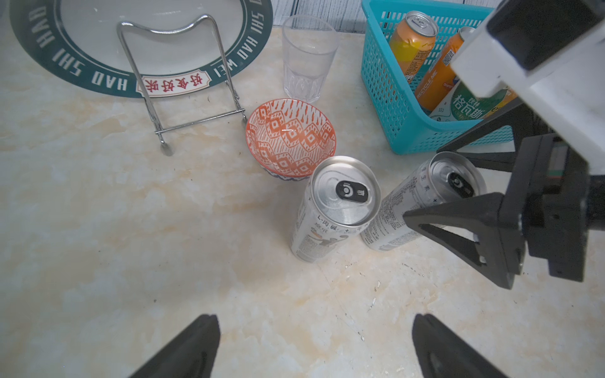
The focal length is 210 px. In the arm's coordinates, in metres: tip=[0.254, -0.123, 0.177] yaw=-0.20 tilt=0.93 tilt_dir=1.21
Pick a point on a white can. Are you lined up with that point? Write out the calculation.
White can: pixel (446, 179)
Going straight down, the gripper lands at: (280, 312)
Offset right in the image ≈ 0.120 m
Offset up in the image ≈ 0.095 m
Image right, in the arm's axes = (cos(yaw), sin(yaw)) = (cos(-0.20), sin(-0.20)) = (0.980, -0.199)
Image up, in the arm's axes = (-sin(yaw), cos(yaw)) = (0.199, 0.980)
Move = offset right × image right + offset up × image up = 0.120 × (0.980, -0.199) + 0.095 × (0.199, 0.980) = (0.137, 0.069) m
Target = tip + move = (0.254, -0.123) + (0.137, 0.069) = (0.391, -0.054) m
Length of the move = √(0.137² + 0.069²) = 0.153 m
Lined up (within 0.02 m)? 0.153 ≥ 0.02, so no
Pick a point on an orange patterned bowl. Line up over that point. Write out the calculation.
Orange patterned bowl: pixel (290, 135)
Going straight down, the gripper lands at: (280, 312)
Offset right in the image ≈ 0.001 m
Offset up in the image ≈ 0.221 m
Image right, in the arm's axes = (cos(yaw), sin(yaw)) = (cos(-0.20), sin(-0.20)) = (0.980, -0.199)
Image up, in the arm's axes = (-sin(yaw), cos(yaw)) = (0.199, 0.980)
Move = offset right × image right + offset up × image up = 0.001 × (0.980, -0.199) + 0.221 × (0.199, 0.980) = (0.045, 0.216) m
Target = tip + move = (0.254, -0.123) + (0.045, 0.216) = (0.299, 0.093) m
Length of the move = √(0.045² + 0.216²) = 0.221 m
Lined up to begin with (within 0.02 m)? 0.221 ≥ 0.02, so no
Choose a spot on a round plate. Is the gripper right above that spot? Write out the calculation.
Round plate: pixel (66, 33)
Going straight down, the gripper lands at: (280, 312)
Offset right in the image ≈ -0.186 m
Offset up in the image ≈ 0.184 m
Image right, in the arm's axes = (cos(yaw), sin(yaw)) = (cos(-0.20), sin(-0.20)) = (0.980, -0.199)
Image up, in the arm's axes = (-sin(yaw), cos(yaw)) = (0.199, 0.980)
Move = offset right × image right + offset up × image up = -0.186 × (0.980, -0.199) + 0.184 × (0.199, 0.980) = (-0.146, 0.217) m
Target = tip + move = (0.254, -0.123) + (-0.146, 0.217) = (0.108, 0.094) m
Length of the move = √((-0.146)² + 0.217²) = 0.262 m
Lined up (within 0.02 m)? 0.262 ≥ 0.02, so no
